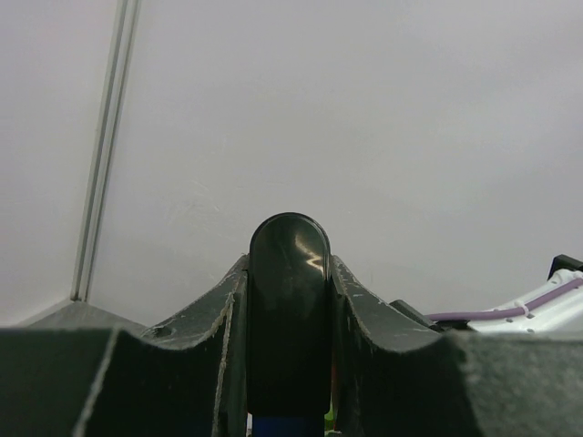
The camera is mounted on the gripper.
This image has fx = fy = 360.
### In three-dimensional space, how far apart are pixel 319,248 and pixel 294,106?
Looks like 61.6 cm.

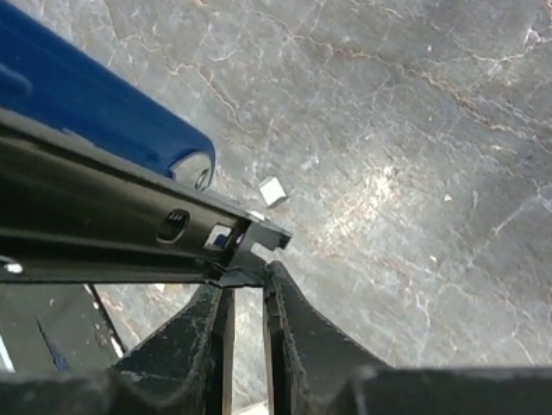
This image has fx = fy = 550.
### In three-dimensional space, how far apart are pixel 464,263 and pixel 246,334?
Looks like 12.1 cm.

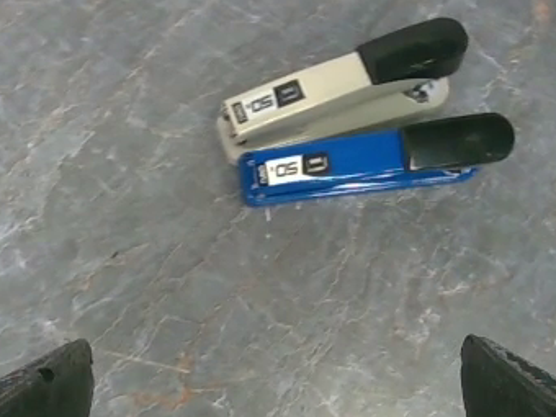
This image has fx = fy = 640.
### In three-dimensional space, how far apart are pixel 509,336 and pixel 152,358?
Looks like 21.1 cm.

